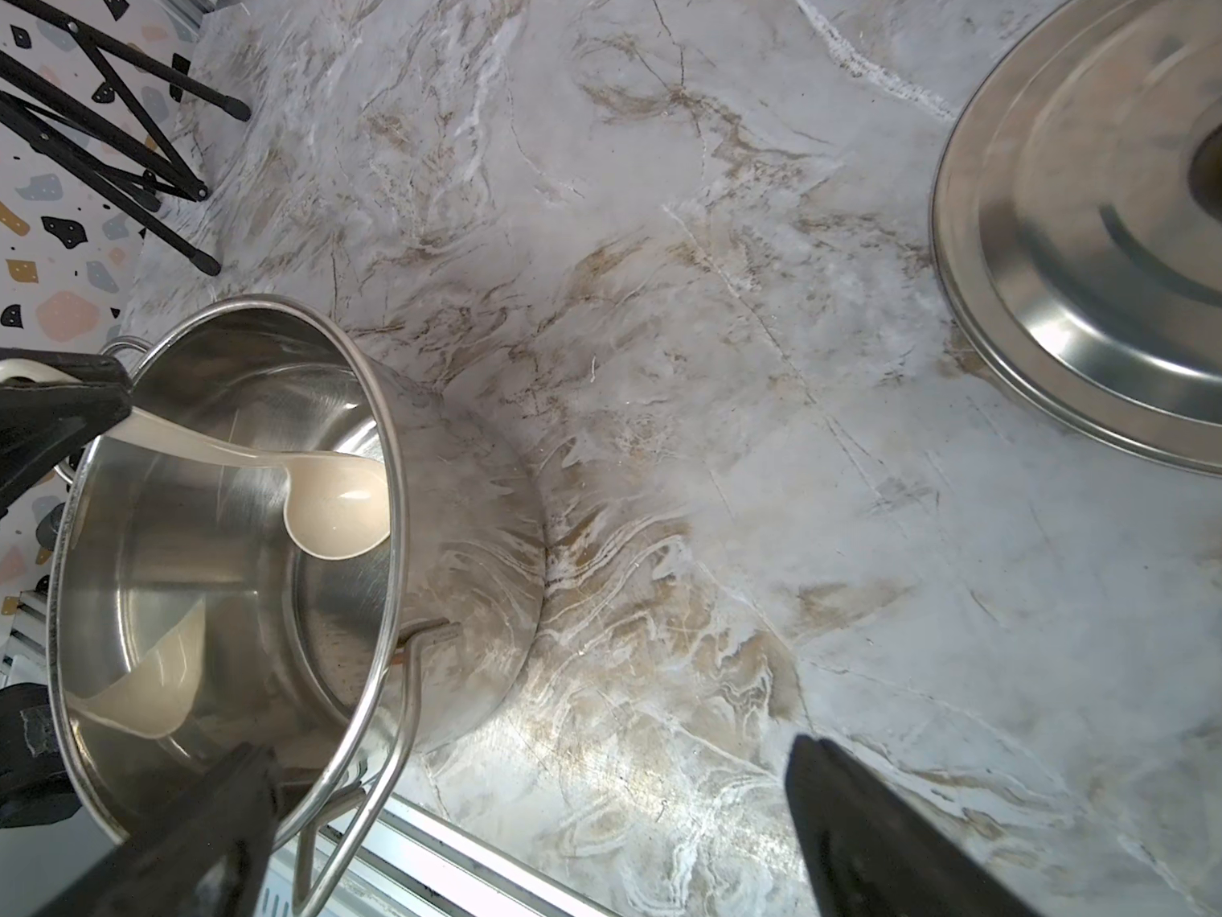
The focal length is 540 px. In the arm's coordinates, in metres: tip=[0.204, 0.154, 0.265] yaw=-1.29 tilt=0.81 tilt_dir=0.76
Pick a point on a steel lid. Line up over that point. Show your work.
Steel lid: pixel (1126, 226)
Where the gripper would land: (730, 649)
Gap right in the picture ≈ 0.199 m
Gap up in the picture ≈ 0.191 m
Picture right, in the arm's axes = (cos(yaw), sin(yaw)) = (cos(-1.29), sin(-1.29)) = (0.277, -0.961)
Picture up, in the arm's axes = (-sin(yaw), cos(yaw)) = (0.961, 0.277)
Move = gap right × picture right + gap up × picture up = 0.199 × (0.277, -0.961) + 0.191 × (0.961, 0.277) = (0.239, -0.138) m
Target = tip + move = (0.204, 0.154) + (0.239, -0.138) = (0.443, 0.016) m
Length of the move = √(0.239² + (-0.138)²) = 0.276 m
Lined up before moving (within 0.02 m)? 0.276 ≥ 0.02, so no
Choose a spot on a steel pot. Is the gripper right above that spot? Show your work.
Steel pot: pixel (296, 668)
Where the gripper would land: (730, 649)
Gap right in the picture ≈ -0.319 m
Gap up in the picture ≈ -0.026 m
Picture right, in the arm's axes = (cos(yaw), sin(yaw)) = (cos(-1.29), sin(-1.29)) = (0.277, -0.961)
Picture up, in the arm's axes = (-sin(yaw), cos(yaw)) = (0.961, 0.277)
Move = gap right × picture right + gap up × picture up = -0.319 × (0.277, -0.961) + (-0.026) × (0.961, 0.277) = (-0.113, 0.299) m
Target = tip + move = (0.204, 0.154) + (-0.113, 0.299) = (0.091, 0.453) m
Length of the move = √((-0.113)² + 0.299²) = 0.320 m
Lined up (within 0.02 m)? 0.320 ≥ 0.02, so no
